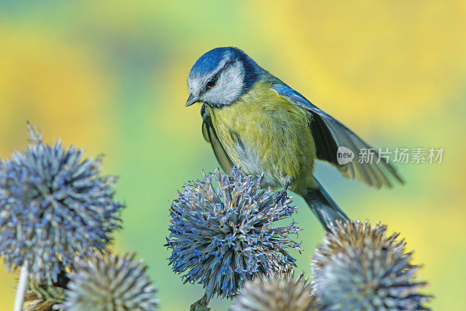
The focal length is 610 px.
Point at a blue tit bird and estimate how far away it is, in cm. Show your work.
Position in the image: (275, 129)
Edge pixels: (191, 70), (390, 187)
Span in the image = √((390 − 191)² + (187 − 70)²) = 231 px
Physical span ≈ 9.0 cm
Distance from the camera = focal length × physical span ÷ span in the image = 610 × 9.0 ÷ 231 = 23.8 cm
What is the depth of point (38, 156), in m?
0.146
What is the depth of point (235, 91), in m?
0.243
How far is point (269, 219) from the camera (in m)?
0.177
